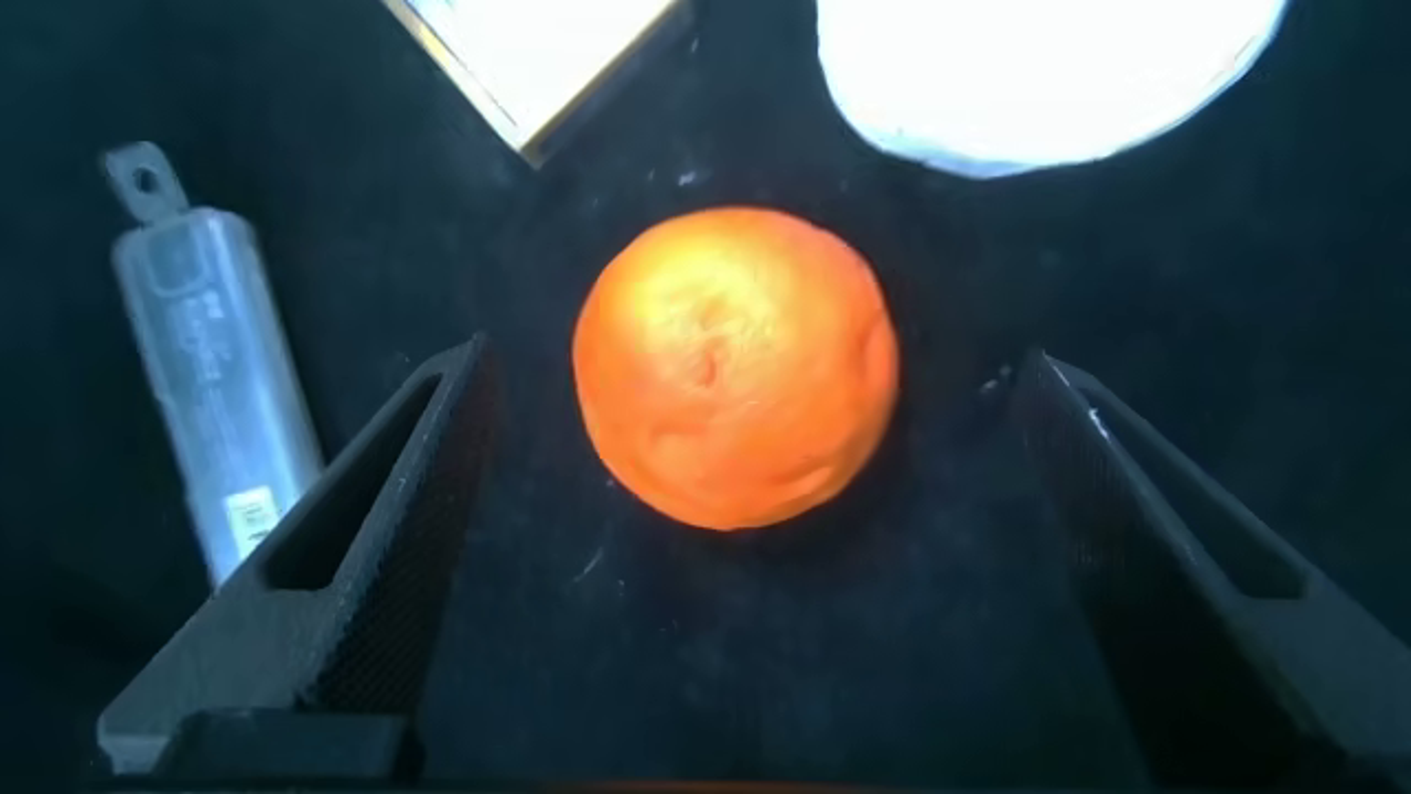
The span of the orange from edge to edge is 6.7 cm.
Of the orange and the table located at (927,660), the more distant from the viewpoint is the table.
